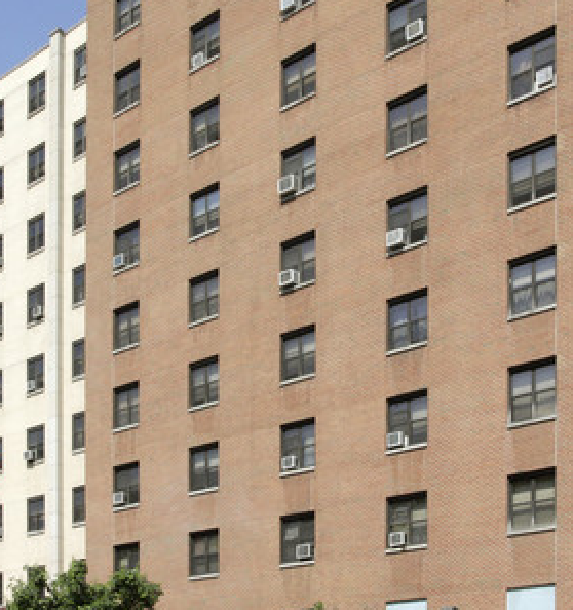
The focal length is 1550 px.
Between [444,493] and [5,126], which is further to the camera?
[5,126]

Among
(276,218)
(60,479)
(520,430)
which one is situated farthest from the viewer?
(60,479)

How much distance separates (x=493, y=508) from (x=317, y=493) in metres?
6.65

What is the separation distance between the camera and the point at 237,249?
4834 cm

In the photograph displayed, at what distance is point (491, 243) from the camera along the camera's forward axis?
40157 millimetres

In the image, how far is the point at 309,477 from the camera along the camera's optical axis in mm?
44549

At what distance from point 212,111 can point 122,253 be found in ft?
21.7

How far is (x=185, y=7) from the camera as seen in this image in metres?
52.2

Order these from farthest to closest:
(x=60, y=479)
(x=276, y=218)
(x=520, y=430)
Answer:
1. (x=60, y=479)
2. (x=276, y=218)
3. (x=520, y=430)

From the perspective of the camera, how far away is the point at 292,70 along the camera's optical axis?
1865 inches

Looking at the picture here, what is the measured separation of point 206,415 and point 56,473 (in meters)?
10.7

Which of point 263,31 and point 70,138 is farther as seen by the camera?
point 70,138

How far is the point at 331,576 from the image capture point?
43.2 metres

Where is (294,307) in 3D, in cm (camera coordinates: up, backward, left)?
(-5, -4585, -24)

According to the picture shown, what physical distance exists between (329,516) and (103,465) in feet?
40.4

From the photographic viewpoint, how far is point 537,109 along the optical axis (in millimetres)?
39654

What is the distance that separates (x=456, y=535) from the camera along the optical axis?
131 ft

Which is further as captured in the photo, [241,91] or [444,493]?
[241,91]

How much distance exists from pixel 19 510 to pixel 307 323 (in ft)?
63.0

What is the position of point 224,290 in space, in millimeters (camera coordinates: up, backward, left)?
(458, -48601, 1933)

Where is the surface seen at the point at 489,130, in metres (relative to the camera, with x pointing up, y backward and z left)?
(4.58, -40.65, -5.33)

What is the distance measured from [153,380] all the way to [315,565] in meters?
10.3

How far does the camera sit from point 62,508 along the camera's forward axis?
187ft
